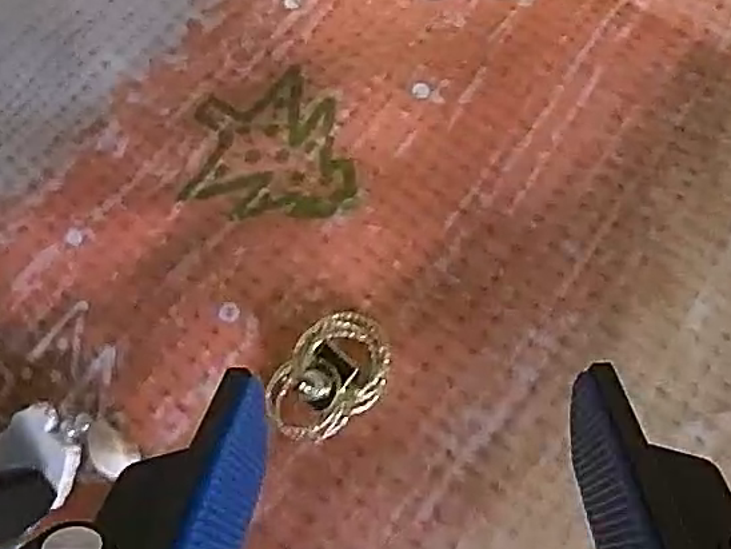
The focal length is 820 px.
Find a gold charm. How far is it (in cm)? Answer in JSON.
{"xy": [335, 373], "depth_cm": 14.9}
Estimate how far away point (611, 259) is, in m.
0.157
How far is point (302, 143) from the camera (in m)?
0.172
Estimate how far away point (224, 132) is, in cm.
17.3
